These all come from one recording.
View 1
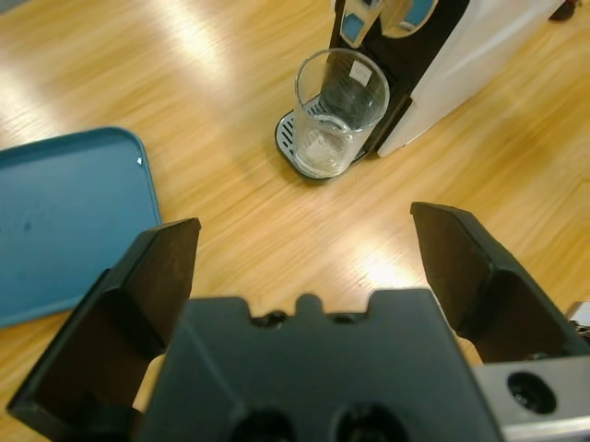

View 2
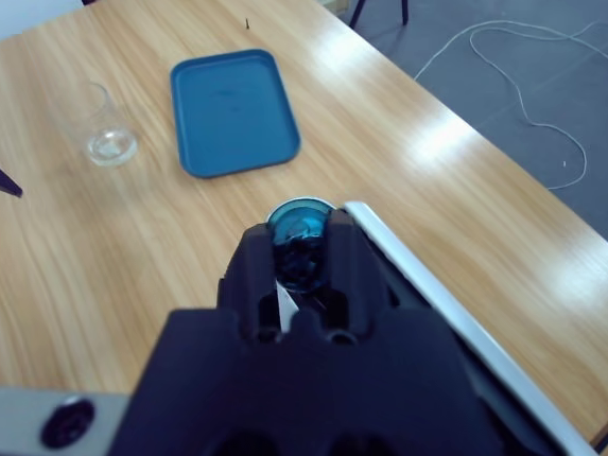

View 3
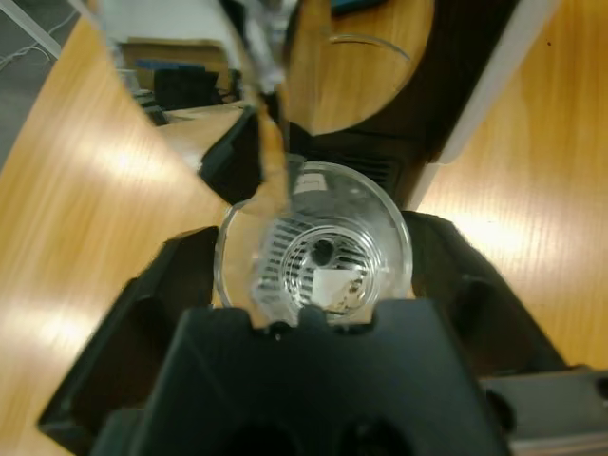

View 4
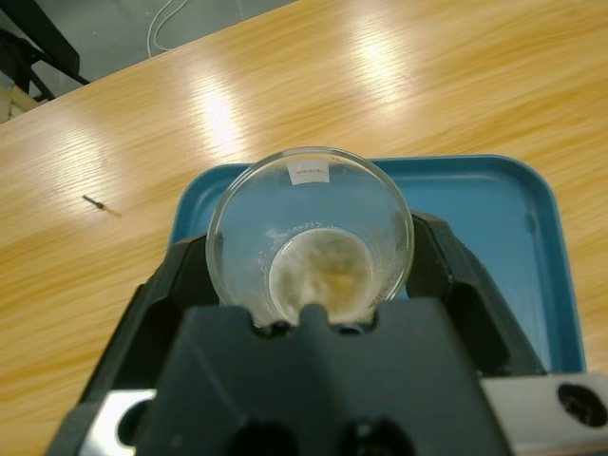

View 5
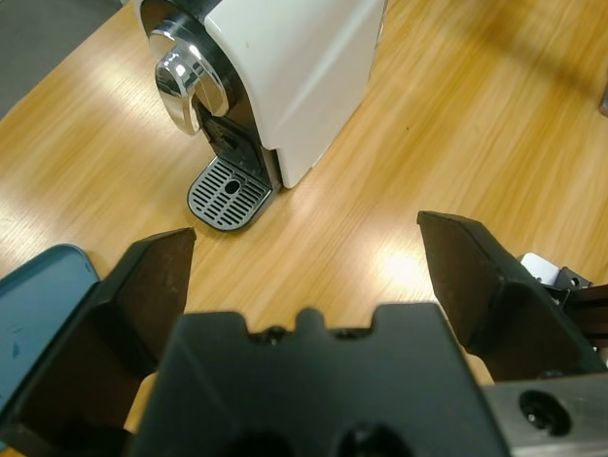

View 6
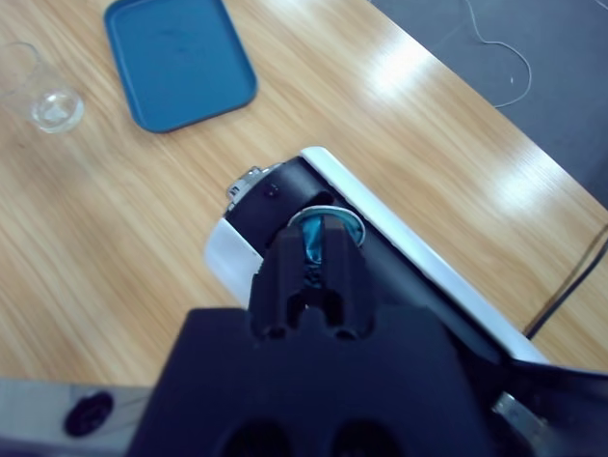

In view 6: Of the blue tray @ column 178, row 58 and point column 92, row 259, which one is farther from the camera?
blue tray @ column 178, row 58

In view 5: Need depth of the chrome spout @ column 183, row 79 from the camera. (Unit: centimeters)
19.6

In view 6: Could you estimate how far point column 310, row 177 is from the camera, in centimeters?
14.2

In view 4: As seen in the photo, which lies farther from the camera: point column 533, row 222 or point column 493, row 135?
point column 493, row 135

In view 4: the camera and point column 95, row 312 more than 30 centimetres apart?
no

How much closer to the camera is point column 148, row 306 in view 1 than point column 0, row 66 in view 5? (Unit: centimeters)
141.9

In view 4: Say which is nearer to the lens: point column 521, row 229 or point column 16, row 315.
point column 521, row 229

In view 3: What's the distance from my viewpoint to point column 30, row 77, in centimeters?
148.5

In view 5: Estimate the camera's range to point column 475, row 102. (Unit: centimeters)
40.7

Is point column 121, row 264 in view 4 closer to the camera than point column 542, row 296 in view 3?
no

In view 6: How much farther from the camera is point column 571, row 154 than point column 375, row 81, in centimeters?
85.7

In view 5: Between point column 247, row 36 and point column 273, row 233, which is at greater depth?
point column 273, row 233

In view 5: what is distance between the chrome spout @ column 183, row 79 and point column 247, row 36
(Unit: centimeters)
5.1

